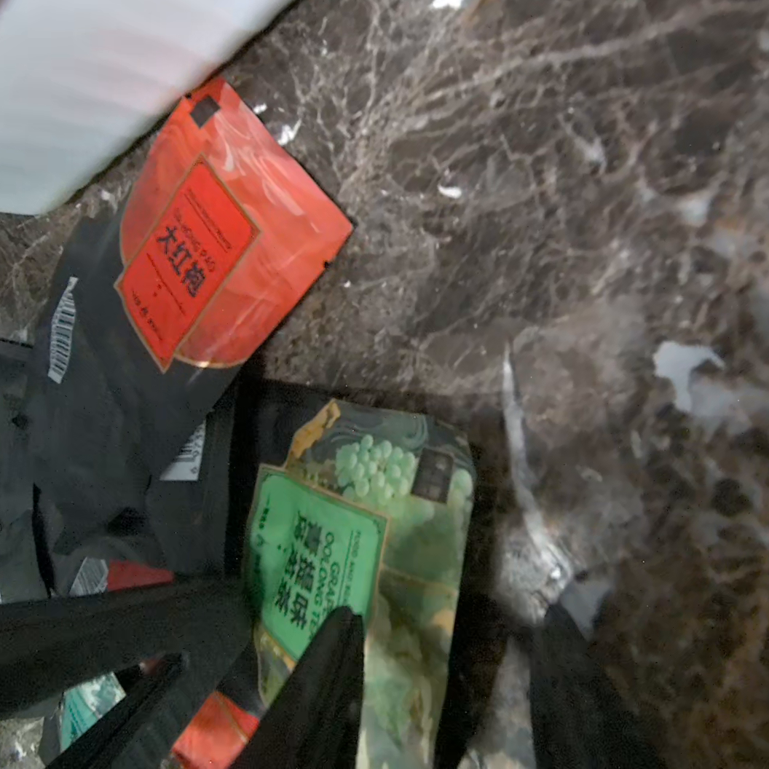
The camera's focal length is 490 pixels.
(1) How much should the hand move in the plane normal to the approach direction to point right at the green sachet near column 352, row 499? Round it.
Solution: left by 2 cm; up by 1 cm
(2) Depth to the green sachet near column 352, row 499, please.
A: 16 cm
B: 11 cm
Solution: B
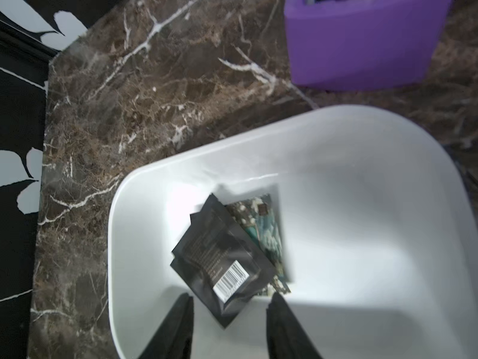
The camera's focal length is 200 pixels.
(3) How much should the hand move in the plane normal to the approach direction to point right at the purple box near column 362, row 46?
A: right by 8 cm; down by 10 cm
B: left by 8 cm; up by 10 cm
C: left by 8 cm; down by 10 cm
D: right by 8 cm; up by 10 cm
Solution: D
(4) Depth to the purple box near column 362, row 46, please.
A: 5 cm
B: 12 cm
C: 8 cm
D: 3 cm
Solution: B
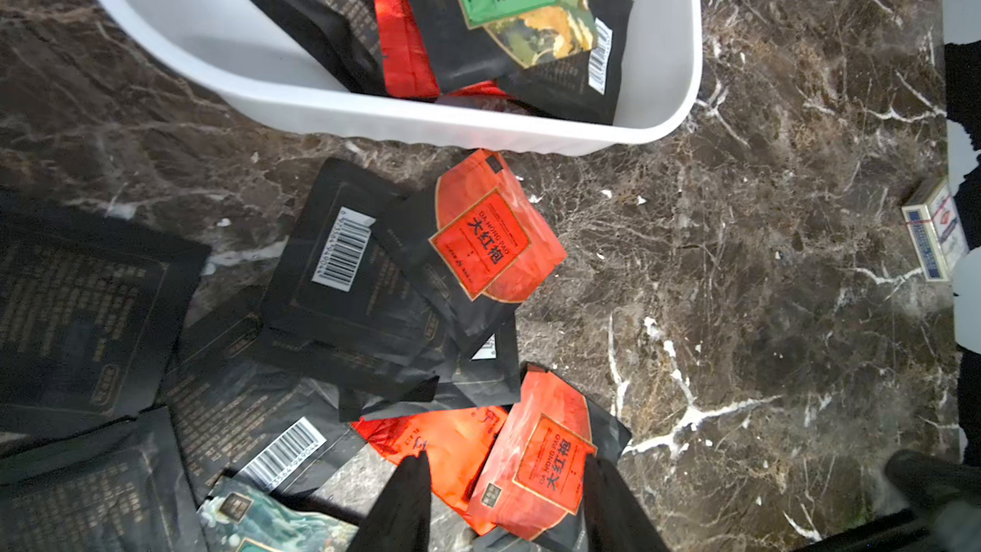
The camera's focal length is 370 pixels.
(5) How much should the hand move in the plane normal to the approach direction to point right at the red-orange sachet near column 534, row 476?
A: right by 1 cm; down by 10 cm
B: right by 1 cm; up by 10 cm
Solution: A
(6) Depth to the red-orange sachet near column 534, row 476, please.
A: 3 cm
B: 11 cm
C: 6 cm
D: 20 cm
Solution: D
